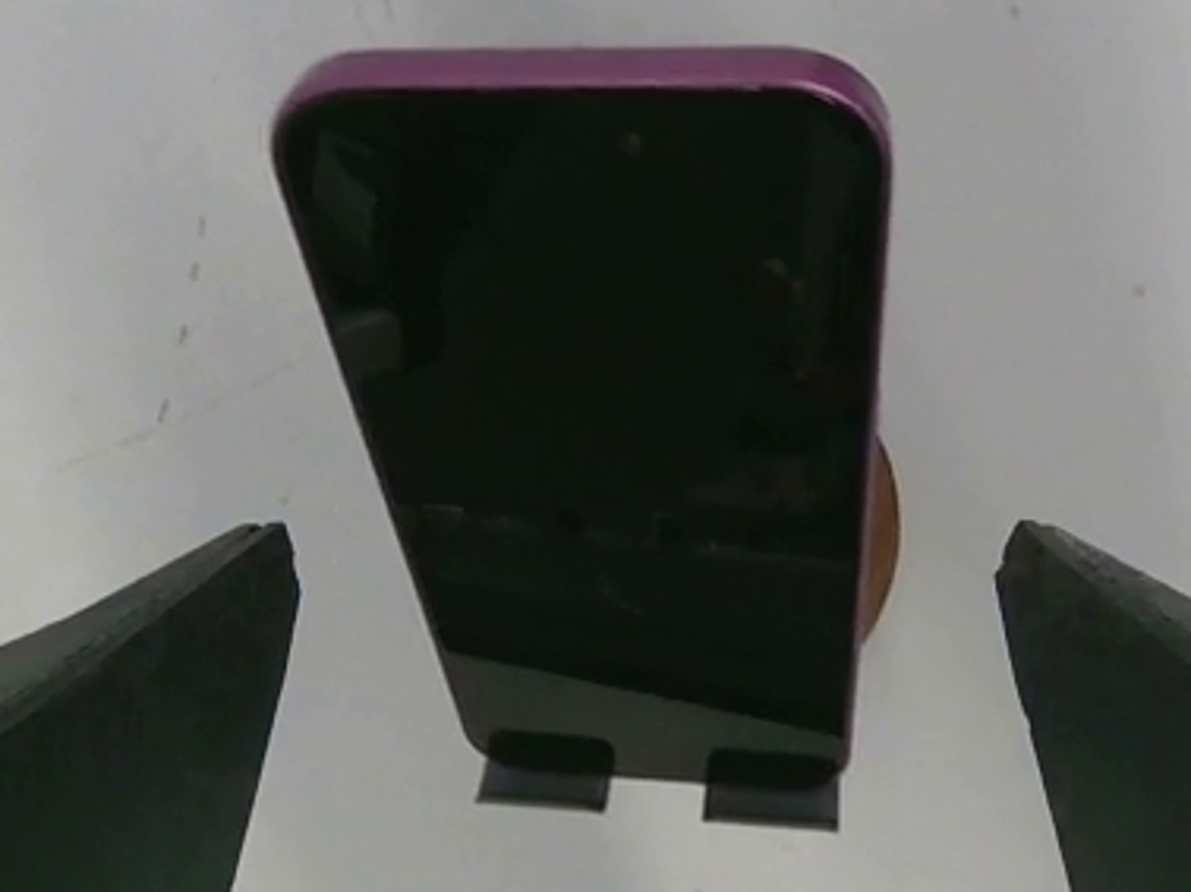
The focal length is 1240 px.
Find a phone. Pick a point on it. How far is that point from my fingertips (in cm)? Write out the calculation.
Where the fingertips would meet: at (643, 556), depth: about 14.9 cm
Phone: at (593, 266), depth: about 14.3 cm
Ahead = object depth - fingertip depth = 14.3 - 14.9 = -0.6 cm
Right of the fingertips: about -0.6 cm
Down from the fingertips: about -3.4 cm
Distance = sqrt(ahead^2 + right^2 + down^2) = sqrt((-0.6)^2 + (-0.6)^2 + (-3.4)^2) = 3.5 cm
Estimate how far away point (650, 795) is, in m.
0.284
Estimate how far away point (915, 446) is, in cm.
27.7
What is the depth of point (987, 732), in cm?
27.5
